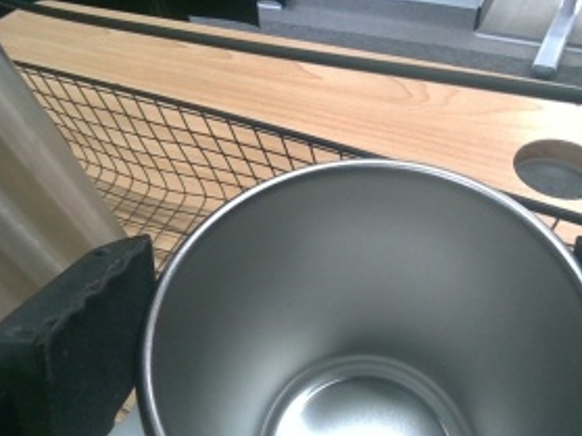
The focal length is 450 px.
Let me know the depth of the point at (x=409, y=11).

161.5 centimeters.

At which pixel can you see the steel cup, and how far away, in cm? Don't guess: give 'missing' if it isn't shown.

(x=380, y=324), 11.3 centimeters

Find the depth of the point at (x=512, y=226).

8.9 centimeters.

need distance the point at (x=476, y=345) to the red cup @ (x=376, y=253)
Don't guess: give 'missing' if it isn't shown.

missing

